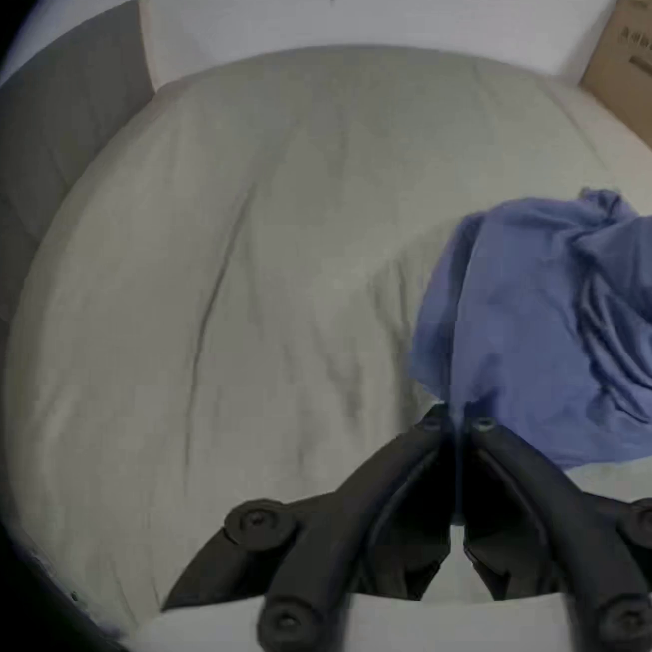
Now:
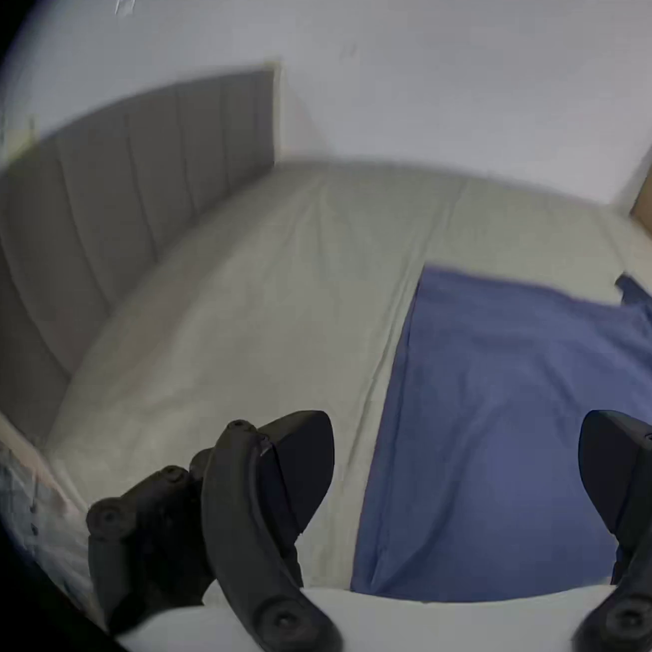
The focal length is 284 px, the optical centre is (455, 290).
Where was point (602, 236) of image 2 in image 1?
[549, 99]
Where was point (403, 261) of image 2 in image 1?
[269, 145]
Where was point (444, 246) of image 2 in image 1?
[330, 116]
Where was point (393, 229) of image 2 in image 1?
[266, 113]
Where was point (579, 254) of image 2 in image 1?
[521, 114]
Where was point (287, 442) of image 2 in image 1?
on the gripper
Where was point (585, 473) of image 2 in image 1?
on the gripper
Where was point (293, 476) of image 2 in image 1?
on the gripper
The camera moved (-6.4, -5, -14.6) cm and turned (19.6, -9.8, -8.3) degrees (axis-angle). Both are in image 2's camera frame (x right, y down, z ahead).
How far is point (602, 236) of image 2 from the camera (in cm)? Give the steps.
Same point in image 1: (549, 99)
Lens distortion: too large to triangulate
Estimated depth ≈ 80.2 cm
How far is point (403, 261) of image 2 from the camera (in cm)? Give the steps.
Same point in image 1: (269, 145)
Lens distortion: too large to triangulate
Estimated depth ≈ 51.3 cm
